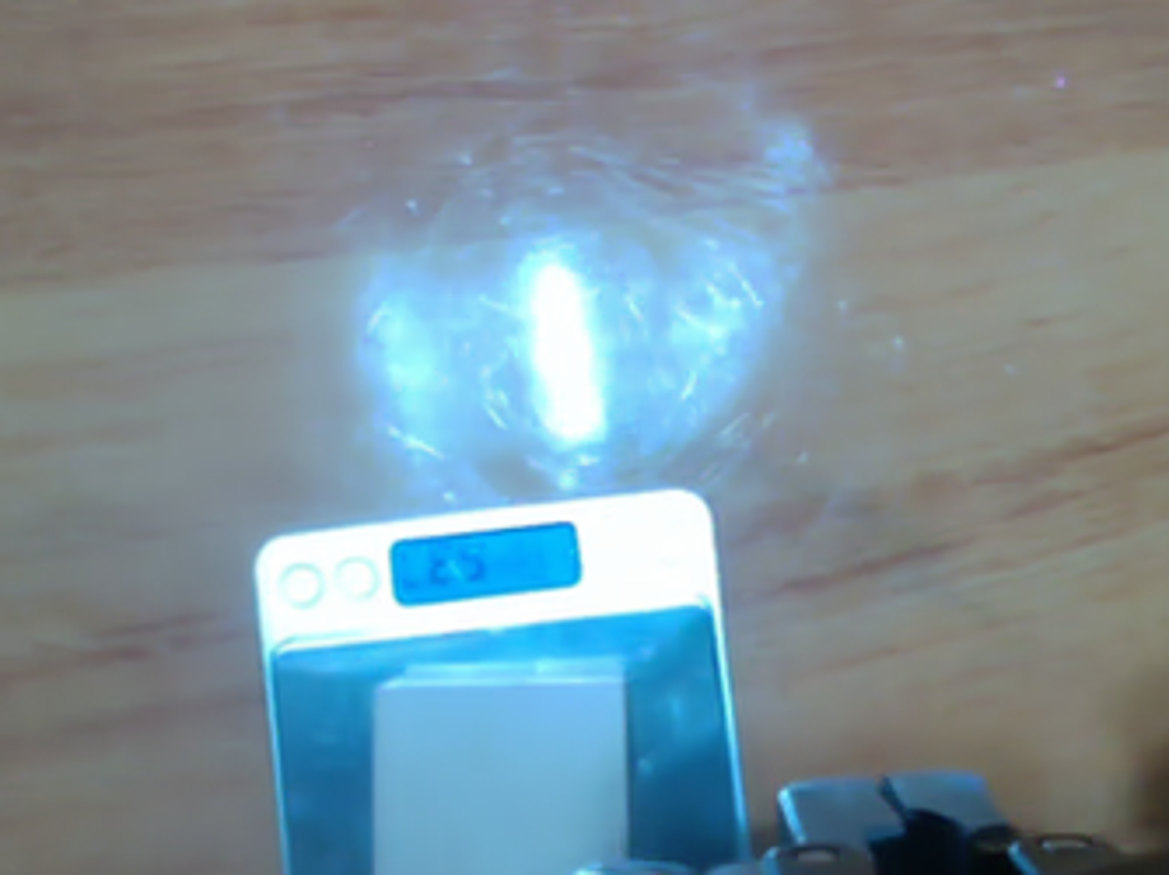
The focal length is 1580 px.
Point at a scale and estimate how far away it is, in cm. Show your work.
Pixel: (491, 642)
Endpoints: (274, 768), (733, 717)
Apparent span = sqrt((733 - 274)^2 + (768 - 717)^2) = 462 px
Physical span ≈ 10.4 cm
Depth = focal length * physical span / apparent span = 1580 * 10.4 / 462 = 35.6 cm
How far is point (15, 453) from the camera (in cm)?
37.5
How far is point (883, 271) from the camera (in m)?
0.379
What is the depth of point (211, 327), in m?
0.377
